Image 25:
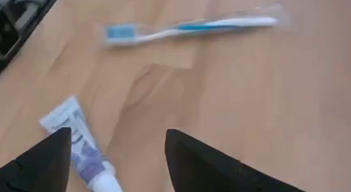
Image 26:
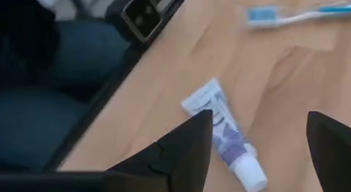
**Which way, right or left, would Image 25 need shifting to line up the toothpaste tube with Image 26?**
right

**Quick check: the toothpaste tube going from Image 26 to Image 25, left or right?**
left

